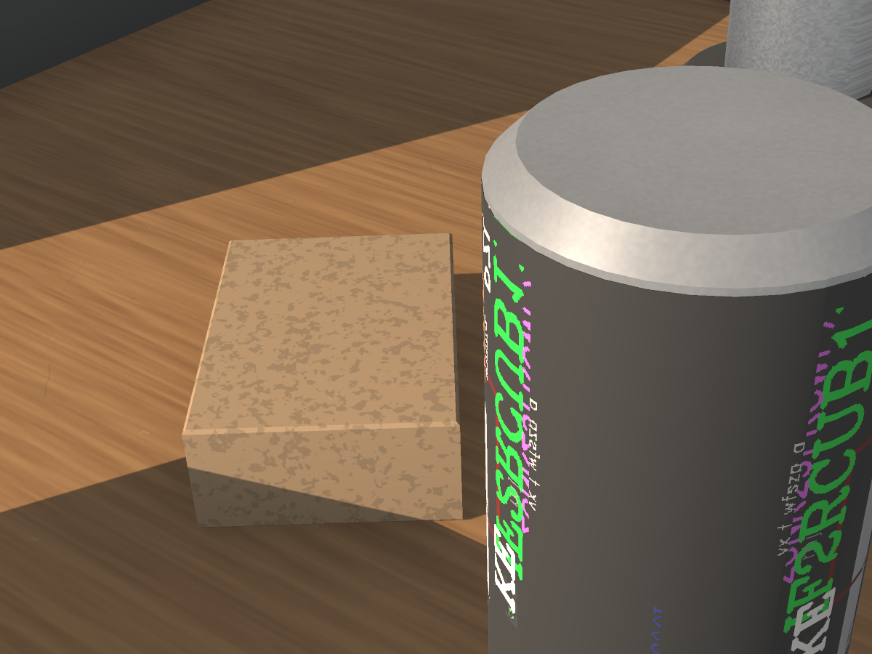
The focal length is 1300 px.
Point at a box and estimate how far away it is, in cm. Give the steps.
Position in the image: (328, 384)
Edge pixels: (194, 384), (457, 376)
Apparent size = √((457 − 194)² + (384 − 376)²) = 263 px
Actual size ≈ 6.0 cm
Depth = focal length × actual size / apparent size = 1300 × 6.0 / 263 = 29.7 cm
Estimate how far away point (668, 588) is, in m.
0.16
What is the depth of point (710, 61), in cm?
42.6
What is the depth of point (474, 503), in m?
0.30
